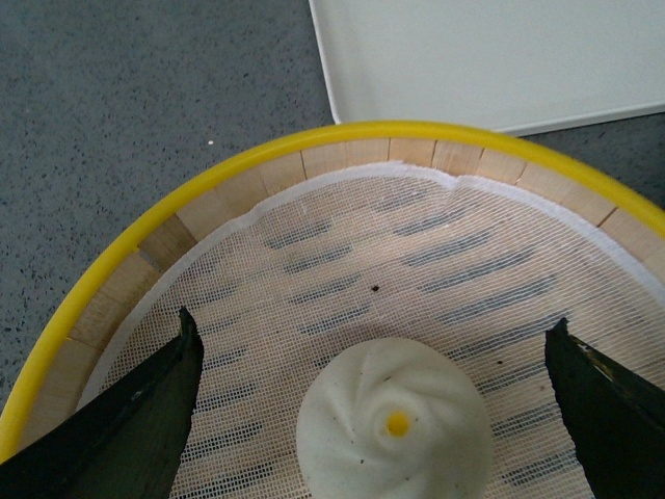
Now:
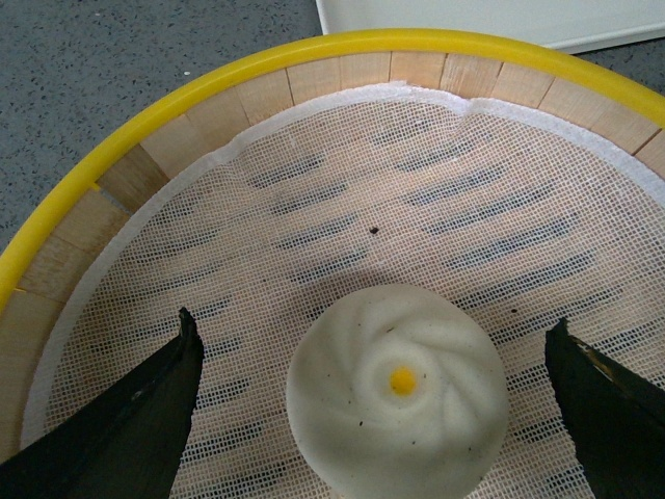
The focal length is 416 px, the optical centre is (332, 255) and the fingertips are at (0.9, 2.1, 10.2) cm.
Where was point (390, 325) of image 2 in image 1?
[388, 374]
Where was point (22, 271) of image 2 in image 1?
[73, 322]
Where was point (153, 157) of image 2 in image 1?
[185, 223]
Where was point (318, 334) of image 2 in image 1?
[325, 381]
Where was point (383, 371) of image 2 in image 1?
[381, 415]
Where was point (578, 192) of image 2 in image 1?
[554, 256]
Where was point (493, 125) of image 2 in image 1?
[478, 197]
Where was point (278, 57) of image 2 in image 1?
[295, 143]
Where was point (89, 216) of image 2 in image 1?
[129, 274]
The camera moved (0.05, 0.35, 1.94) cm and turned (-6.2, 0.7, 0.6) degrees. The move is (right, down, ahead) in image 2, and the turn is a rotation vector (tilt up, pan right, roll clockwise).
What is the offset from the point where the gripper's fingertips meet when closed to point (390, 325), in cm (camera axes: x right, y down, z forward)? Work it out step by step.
Match in image 1: (388, 374)
Lens distortion: small
With the camera's turn undone = (388, 374) rotated by (6.2, -0.7, -0.6) degrees = (383, 326)
Parallax in x = 383 - 390 = -7 px, too small to triangulate
Depth: about 10.2 cm
Right of the camera = (x - centre x) * depth / focal length = (390 - 332) * 10.2 / 416 = 1.4 cm
Down from the camera = (y - centre y) * depth / focal length = (325 - 255) * 10.2 / 416 = 1.7 cm
Offset = (right, down, depth) - fingertips = (1.4, 1.7, 10.2) - (0.9, 2.1, 10.2) = (0.5, -0.4, 0.0) cm
Between the fingers? yes
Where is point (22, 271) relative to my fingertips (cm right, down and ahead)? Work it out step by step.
Match in image 1: (73, 322)
Lens distortion: small
With the camera's turn undone = (73, 322) rotated by (6.2, -0.7, -0.6) degrees = (69, 279)
Parallax in x = 69 - 22 = 47 px
Pixels from centre = 69 - 332 = -263 px
Depth = (focal length * move right - pixels from centre * move ahead) / parallax = (416 * 0.05 - (-263) * 1.94) / 47 = (20.8 - (-510.22)) / 47 = 531.02 / 47 = 11.3 cm
Right of the camera = (x - centre x) * depth / focal length = (22 - 332) * 11.3 / 416 = -8.4 cm
Down from the camera = (y - centre y) * depth / focal length = (271 - 255) * 11.3 / 416 = 0.4 cm
Offset = (right, down, depth) - fingertips = (-8.4, 0.4, 11.3) - (0.9, 2.1, 10.2) = (-9.3, -1.7, 1.1) cm
Between the fingers? no
